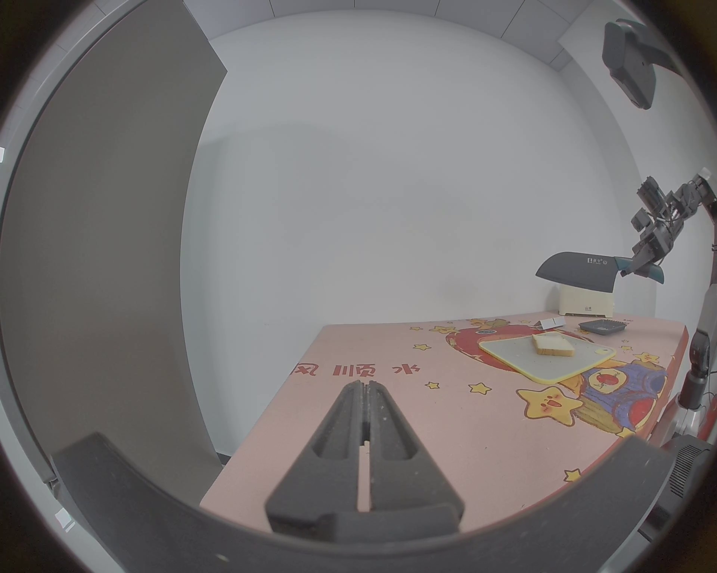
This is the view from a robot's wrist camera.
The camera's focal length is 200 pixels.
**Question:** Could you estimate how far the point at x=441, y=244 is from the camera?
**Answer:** Roughly 641mm

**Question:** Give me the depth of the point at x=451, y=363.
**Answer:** Roughly 304mm

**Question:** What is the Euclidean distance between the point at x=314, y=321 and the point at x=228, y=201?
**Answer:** Roughly 546mm

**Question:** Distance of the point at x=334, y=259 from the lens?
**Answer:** Roughly 626mm

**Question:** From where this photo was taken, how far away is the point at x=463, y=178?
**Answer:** Roughly 638mm

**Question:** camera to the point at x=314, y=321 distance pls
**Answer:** Roughly 626mm

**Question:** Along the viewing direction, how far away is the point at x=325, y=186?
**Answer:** Roughly 620mm

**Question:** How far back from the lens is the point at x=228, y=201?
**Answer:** Roughly 603mm

